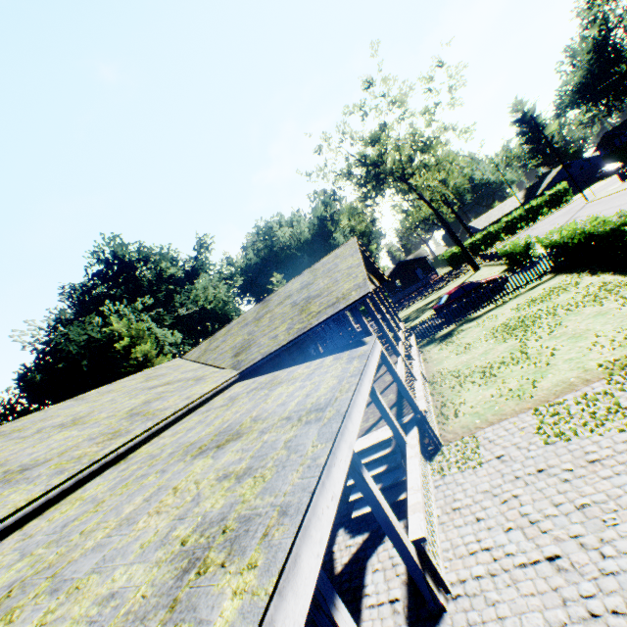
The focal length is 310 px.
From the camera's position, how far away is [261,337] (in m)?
10.2

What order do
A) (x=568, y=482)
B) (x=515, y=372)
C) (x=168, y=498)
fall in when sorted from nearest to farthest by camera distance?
1. (x=168, y=498)
2. (x=568, y=482)
3. (x=515, y=372)

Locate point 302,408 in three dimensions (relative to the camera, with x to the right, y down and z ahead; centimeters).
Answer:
(-15, 128, 426)

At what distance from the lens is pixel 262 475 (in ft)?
9.11

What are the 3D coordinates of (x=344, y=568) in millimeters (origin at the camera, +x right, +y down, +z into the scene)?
(622, 5142, 6316)

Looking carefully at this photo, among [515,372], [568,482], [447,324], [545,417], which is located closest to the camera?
[568,482]

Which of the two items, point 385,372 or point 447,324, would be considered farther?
point 447,324

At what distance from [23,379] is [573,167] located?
87344 mm

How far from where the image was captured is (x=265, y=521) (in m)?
2.11

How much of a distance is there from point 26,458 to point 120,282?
44132 mm

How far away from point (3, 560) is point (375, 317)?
9.50 m

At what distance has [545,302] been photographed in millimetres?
13883

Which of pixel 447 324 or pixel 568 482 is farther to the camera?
pixel 447 324

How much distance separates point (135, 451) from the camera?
213 inches

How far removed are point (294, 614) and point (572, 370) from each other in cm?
930

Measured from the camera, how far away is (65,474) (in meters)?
4.43

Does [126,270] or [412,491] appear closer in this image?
[412,491]

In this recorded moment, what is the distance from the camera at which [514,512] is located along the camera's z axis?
5309 millimetres

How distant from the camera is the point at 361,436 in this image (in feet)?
30.2

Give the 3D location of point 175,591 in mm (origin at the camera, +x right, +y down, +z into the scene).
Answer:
(-787, 1588, 1792)

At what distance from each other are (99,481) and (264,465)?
10.3 ft

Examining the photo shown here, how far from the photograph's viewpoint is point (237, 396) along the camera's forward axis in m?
6.80

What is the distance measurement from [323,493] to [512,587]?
3.93 metres
